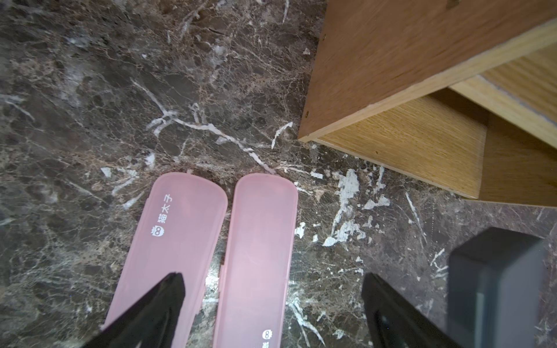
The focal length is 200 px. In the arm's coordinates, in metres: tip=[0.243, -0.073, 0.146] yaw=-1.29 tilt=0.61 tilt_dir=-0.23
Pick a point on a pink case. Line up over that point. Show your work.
Pink case: pixel (256, 267)
Spot straight below the gripper: (236, 230)
Offset right in the picture ≈ 0.021 m
Offset up in the picture ≈ -0.038 m
Picture right, in the arm's axes = (cos(yaw), sin(yaw)) = (cos(-1.29), sin(-1.29)) = (0.277, -0.961)
Picture up, in the arm's axes = (-sin(yaw), cos(yaw)) = (0.961, 0.277)
Move = offset right * picture right + offset up * picture up = 0.021 * (0.277, -0.961) + (-0.038) * (0.961, 0.277) = (-0.031, -0.031) m
Goal = tip + move = (0.243, -0.073) + (-0.031, -0.031) = (0.212, -0.104) m
Distance to move = sqrt((-0.031)^2 + (-0.031)^2) = 0.044 m
Lined up to begin with (within 0.02 m)? 0.044 >= 0.02, so no
